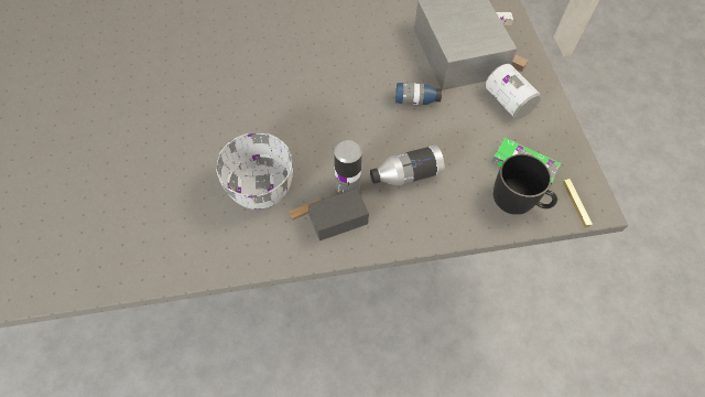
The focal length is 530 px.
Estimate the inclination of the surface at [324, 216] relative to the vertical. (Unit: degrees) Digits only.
90
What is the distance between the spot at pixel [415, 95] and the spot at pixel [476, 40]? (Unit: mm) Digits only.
190
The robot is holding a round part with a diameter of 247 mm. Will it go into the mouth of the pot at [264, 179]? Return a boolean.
False
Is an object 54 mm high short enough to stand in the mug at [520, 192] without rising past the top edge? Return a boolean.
True
